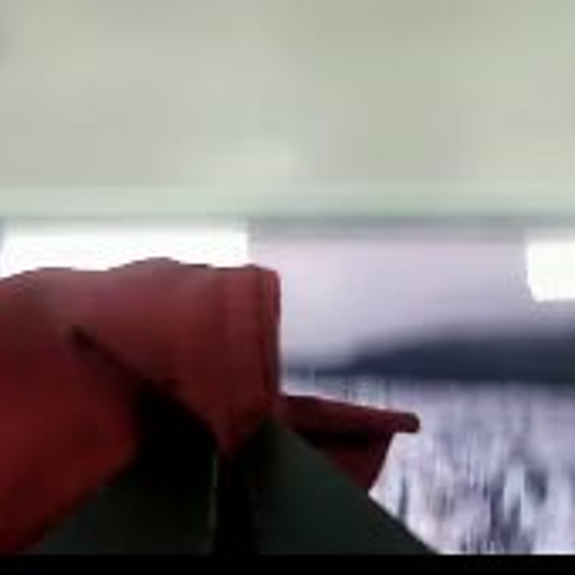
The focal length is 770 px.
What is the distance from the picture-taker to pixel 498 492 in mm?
773

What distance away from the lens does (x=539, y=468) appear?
79.2 cm

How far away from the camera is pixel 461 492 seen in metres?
0.773

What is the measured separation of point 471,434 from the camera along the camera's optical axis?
0.821m

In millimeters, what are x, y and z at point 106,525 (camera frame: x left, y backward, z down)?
(24, -100, 32)

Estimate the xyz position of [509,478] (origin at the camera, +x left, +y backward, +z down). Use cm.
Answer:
(-21.7, -78.4, 18.9)

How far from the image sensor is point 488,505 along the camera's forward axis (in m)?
0.763

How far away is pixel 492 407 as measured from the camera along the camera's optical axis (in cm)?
84.5

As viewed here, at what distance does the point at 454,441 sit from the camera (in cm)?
81.5

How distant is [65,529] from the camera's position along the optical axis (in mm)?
99

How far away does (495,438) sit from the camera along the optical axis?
32.20 inches

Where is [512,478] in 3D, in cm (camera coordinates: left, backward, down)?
(-22.0, -78.3, 18.8)
